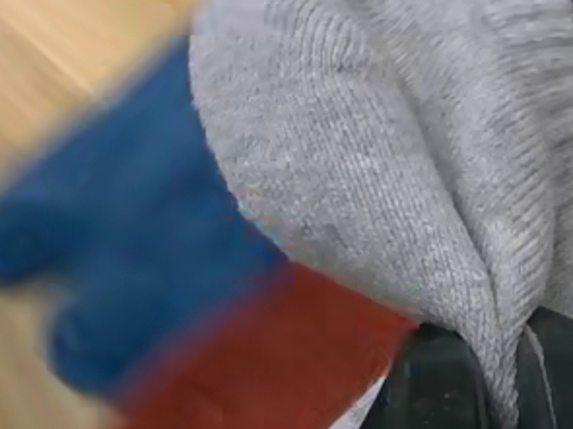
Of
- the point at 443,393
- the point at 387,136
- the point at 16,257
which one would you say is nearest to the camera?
the point at 443,393

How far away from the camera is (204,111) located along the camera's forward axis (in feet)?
0.380

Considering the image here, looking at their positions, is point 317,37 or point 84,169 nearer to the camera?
point 317,37

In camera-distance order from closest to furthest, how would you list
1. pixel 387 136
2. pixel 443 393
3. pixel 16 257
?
pixel 443 393 → pixel 387 136 → pixel 16 257

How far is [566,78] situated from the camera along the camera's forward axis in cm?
11.0

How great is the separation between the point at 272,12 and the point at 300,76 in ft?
0.037

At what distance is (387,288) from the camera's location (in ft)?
0.311

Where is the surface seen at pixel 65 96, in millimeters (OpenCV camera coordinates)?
(-113, -61, 423)

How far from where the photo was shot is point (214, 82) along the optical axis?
0.377 ft

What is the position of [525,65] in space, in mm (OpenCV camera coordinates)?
(35, -22, 109)

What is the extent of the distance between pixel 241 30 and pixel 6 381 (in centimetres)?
25.1

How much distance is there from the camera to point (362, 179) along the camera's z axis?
0.098m

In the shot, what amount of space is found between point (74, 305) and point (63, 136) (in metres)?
0.103

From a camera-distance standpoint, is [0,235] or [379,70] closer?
[379,70]

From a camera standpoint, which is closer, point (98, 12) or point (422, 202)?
point (422, 202)

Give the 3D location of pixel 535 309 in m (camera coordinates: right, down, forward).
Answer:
(0.030, 0.012, 0.088)

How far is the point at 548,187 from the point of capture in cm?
9.8

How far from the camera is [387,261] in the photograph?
0.094m

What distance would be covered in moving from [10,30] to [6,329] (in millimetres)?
218

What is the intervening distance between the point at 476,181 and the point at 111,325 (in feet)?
0.745

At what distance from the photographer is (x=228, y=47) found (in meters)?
0.114

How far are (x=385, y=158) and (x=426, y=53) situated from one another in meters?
0.023

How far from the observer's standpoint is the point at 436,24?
11.3 cm
